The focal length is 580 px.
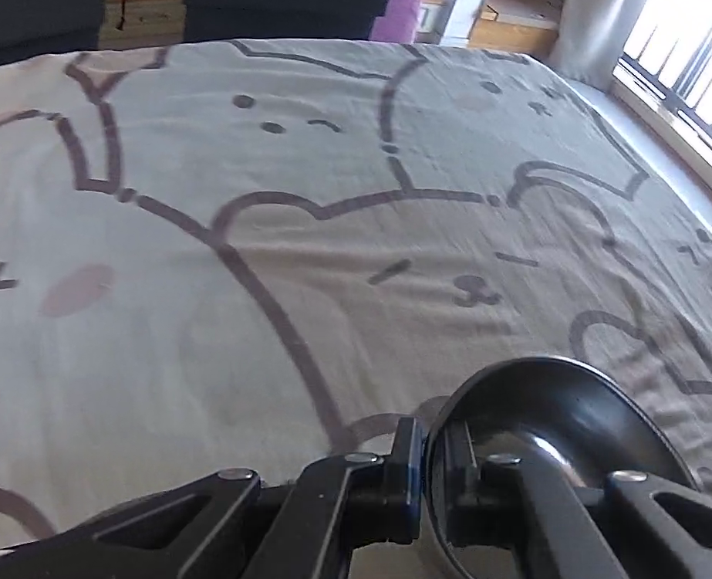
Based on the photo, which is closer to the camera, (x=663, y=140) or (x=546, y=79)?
(x=546, y=79)

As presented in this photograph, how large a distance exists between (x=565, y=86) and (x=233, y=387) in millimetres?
572

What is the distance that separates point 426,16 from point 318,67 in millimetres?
2071

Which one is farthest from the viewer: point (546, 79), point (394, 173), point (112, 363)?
point (546, 79)

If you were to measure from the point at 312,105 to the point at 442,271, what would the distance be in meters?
0.209

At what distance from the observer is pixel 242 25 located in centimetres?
98.4

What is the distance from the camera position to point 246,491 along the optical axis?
0.311 ft

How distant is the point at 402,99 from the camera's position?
21.15 inches

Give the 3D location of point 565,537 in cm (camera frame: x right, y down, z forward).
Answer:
(2.8, 3.4, 7.0)

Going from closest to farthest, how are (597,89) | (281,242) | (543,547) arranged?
(543,547)
(281,242)
(597,89)

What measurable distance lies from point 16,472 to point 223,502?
22.0 cm

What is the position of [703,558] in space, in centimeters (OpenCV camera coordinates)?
(4.3, 3.4, 5.7)

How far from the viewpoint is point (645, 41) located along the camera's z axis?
8.360 feet

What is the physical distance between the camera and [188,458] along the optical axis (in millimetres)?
271

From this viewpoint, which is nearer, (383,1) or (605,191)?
(605,191)

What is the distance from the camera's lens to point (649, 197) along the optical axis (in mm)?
533

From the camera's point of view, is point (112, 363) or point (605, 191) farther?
point (605, 191)

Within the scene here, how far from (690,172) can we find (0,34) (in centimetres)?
261.5

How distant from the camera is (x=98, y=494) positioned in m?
0.248

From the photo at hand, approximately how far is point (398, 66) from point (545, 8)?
261.8 cm

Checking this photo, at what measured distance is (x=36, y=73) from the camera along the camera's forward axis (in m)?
0.447

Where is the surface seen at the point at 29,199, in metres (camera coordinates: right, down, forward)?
(-0.232, -0.063, 0.357)

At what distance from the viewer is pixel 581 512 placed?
0.076 metres
